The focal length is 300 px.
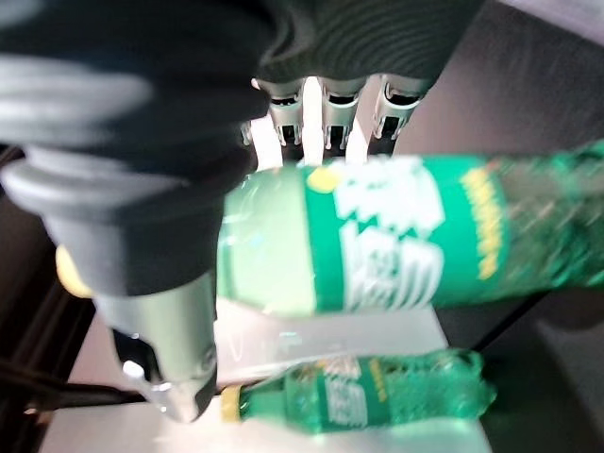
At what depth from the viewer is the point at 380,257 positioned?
3.62 inches

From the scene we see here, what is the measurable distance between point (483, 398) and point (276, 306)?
25.5 centimetres

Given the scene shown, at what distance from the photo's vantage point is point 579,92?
17.6 cm

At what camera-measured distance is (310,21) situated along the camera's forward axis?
0.063 metres

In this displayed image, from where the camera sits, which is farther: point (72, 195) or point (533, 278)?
point (533, 278)

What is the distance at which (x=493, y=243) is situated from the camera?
95 millimetres

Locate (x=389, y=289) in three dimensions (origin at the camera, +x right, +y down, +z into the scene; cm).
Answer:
(3.3, 1.6, 9.5)

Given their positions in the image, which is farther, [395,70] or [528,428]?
[528,428]

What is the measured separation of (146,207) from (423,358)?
0.294 m

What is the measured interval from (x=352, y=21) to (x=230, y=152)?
0.134 ft

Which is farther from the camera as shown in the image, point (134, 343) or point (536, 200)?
point (536, 200)

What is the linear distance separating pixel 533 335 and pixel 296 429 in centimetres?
19.5

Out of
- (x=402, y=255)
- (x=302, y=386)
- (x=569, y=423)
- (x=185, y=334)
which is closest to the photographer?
(x=185, y=334)

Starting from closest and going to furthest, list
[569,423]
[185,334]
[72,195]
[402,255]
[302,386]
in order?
1. [72,195]
2. [185,334]
3. [402,255]
4. [569,423]
5. [302,386]

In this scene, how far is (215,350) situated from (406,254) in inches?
2.48

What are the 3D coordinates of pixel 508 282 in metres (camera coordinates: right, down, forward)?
(0.076, 0.014, 0.103)

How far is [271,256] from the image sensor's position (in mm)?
95

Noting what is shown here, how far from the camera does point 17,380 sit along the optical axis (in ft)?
0.861

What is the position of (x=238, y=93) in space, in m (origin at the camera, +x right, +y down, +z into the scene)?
(-0.009, -0.027, 0.054)

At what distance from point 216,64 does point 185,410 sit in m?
0.083

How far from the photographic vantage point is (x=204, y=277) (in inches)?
2.65

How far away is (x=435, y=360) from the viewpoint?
274 millimetres

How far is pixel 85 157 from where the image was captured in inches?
1.87
